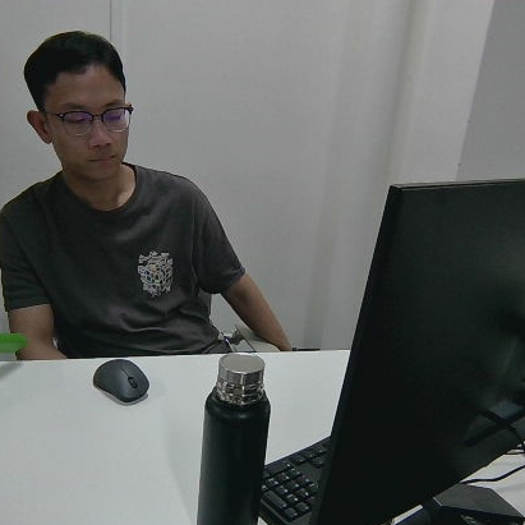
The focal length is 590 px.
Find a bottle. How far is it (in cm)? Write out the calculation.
Pixel: (238, 408)
Endpoints: (202, 449), (264, 456)
Size in the image = √((264 - 202)² + (456 - 449)²) = 62 px
True size ≈ 6.7 cm
Distance from the camera = focal length · true size / size in the image = 590 · 6.7 / 62 = 63.8 cm
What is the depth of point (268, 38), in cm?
210.5
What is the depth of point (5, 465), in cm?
76.5
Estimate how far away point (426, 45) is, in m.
1.85
